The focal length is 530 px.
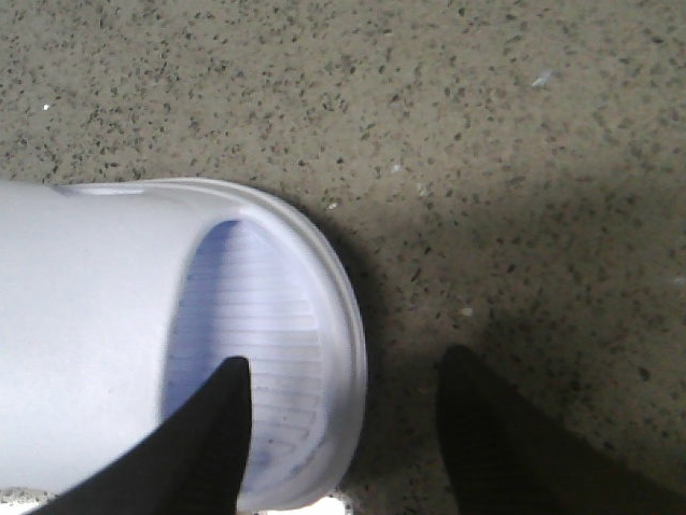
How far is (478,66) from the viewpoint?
17.7 centimetres

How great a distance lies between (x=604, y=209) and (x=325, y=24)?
11.8 cm

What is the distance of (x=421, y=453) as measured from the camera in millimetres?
155

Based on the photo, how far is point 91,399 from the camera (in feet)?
0.442

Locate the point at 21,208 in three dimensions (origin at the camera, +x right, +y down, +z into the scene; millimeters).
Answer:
(-93, -14, 155)

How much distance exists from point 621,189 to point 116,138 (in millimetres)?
182

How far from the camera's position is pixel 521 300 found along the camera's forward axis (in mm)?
157

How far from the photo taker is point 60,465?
136 millimetres

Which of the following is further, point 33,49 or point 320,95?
point 33,49

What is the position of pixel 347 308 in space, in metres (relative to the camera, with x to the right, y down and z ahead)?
(0.001, 0.014, 0.145)

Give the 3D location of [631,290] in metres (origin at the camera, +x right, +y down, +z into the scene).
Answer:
(0.082, 0.009, 0.150)

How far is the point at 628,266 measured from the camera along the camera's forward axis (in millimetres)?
152

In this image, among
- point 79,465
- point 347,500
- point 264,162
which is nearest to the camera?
point 79,465

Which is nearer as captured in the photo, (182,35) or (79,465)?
(79,465)

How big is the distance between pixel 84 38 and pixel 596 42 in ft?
0.663

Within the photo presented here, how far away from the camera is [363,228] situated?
175mm

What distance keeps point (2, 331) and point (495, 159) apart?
14.9 centimetres

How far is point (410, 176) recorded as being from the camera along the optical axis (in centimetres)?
17.5

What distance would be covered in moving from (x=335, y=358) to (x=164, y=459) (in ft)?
0.226

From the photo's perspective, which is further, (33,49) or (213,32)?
(33,49)

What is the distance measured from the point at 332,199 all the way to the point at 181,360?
71 mm

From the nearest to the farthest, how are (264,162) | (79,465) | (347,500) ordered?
1. (79,465)
2. (347,500)
3. (264,162)

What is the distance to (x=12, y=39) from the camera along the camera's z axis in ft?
0.781
